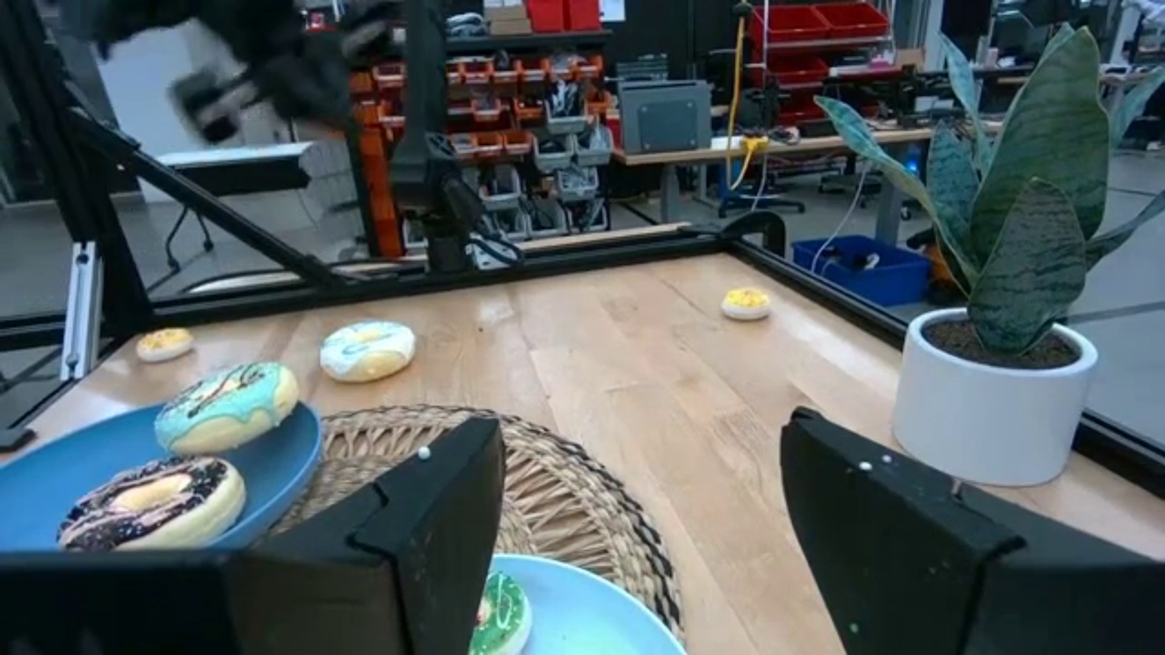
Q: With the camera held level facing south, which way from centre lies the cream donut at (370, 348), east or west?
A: East.
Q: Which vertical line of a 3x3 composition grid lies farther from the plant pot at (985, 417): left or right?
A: Left.
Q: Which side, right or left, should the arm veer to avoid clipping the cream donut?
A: Right.
